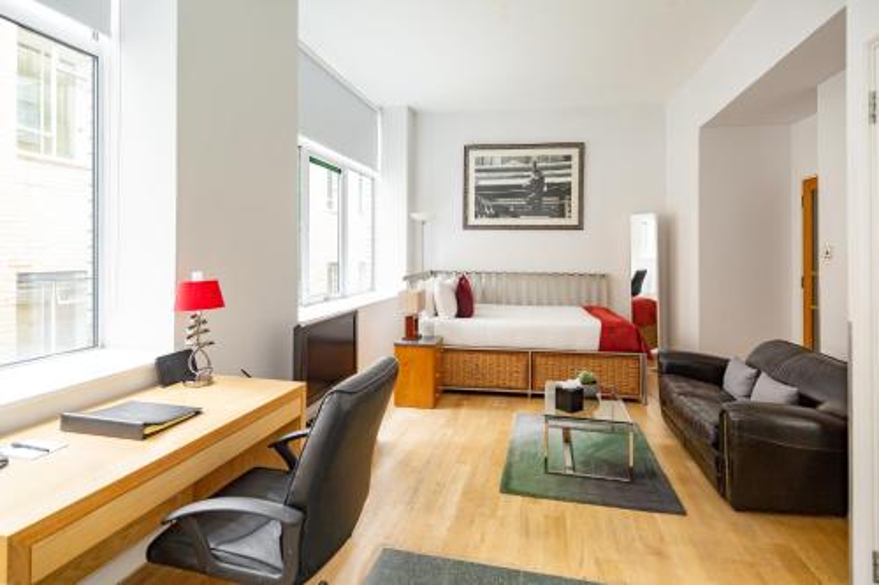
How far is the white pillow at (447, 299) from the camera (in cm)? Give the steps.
Edge pixels: (445, 275), (444, 318)
Actual span parallel to the image plane ≈ 40.9 cm
Span in pixels = √((445 - 444)² + (318 - 275)²) = 43 px
Focal length ≈ 510 px
Distance = focal length · actual span / span in pixels = 510 · 40.9 / 43 = 485.1 cm
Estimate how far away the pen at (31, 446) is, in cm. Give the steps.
Edge pixels: (11, 444), (51, 449)
Actual span parallel to the image plane ≈ 11.0 cm
Span in pixels = √((51 - 11)² + (449 - 444)²) = 40 px
Distance = focal length · actual span / span in pixels = 510 · 11.0 / 40 = 140.2 cm
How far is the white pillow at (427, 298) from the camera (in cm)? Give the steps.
Edge pixels: (428, 276), (428, 315)
Actual span parallel to the image plane ≈ 37.6 cm
Span in pixels = 315 - 276 = 39 px
Distance = focal length · actual span / span in pixels = 510 · 37.6 / 39 = 491.7 cm
